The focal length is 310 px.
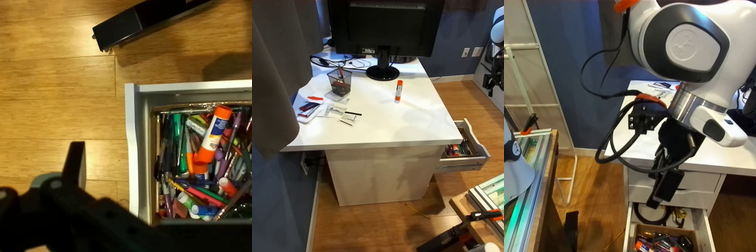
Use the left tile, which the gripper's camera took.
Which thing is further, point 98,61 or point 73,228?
point 98,61

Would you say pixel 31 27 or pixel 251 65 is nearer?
pixel 251 65

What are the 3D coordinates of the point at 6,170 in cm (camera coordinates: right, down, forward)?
(-44.0, 16.3, 114.4)

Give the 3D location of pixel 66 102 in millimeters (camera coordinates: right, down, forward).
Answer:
(-210, -84, 1089)

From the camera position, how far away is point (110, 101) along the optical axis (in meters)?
1.053

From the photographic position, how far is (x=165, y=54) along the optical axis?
100.0 centimetres

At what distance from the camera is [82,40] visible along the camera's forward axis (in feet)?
3.508

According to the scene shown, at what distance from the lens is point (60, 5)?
1.080 meters

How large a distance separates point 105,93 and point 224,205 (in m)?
0.599

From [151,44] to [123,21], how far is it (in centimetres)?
15.4

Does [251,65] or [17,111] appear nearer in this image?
[251,65]

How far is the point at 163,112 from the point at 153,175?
0.119 m

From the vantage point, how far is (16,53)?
3.689 feet

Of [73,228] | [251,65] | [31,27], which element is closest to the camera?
[73,228]

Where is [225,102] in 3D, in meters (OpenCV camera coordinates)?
(0.171, -0.041, 0.546)

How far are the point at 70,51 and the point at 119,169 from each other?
1.454 ft

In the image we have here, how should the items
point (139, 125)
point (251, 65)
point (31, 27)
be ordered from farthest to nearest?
point (31, 27), point (251, 65), point (139, 125)

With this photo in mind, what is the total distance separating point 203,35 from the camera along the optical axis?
3.195 feet

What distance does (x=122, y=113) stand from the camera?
1.044m

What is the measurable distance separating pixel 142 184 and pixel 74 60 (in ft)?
2.115

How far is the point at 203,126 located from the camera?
0.574 metres

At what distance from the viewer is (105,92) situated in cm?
105.6

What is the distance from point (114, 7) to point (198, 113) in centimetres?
61.6
